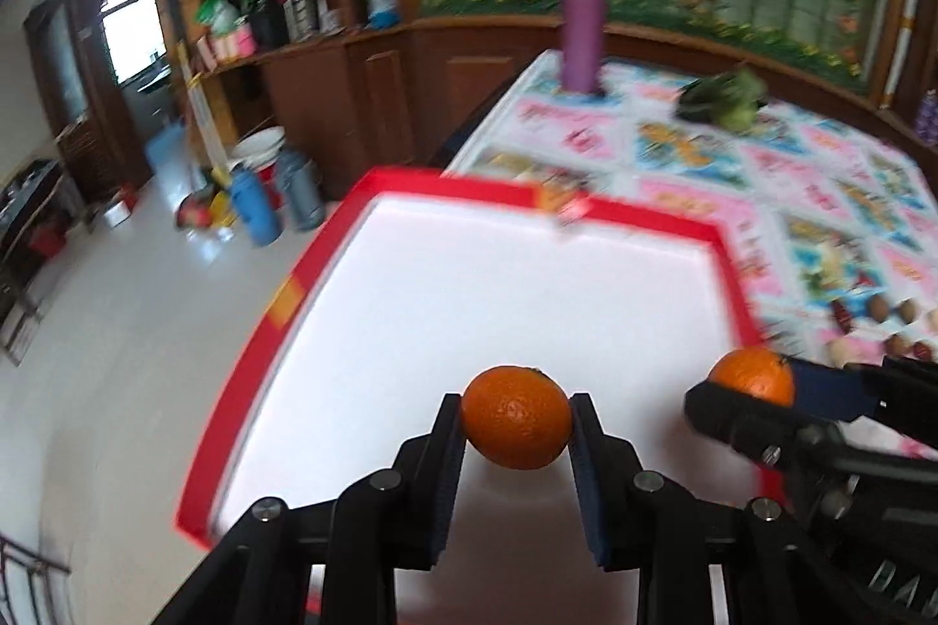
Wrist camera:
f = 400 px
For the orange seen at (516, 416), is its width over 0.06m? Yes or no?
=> No.
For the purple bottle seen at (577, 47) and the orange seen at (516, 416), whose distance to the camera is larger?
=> The purple bottle.
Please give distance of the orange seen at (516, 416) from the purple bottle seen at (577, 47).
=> About 20.1in.
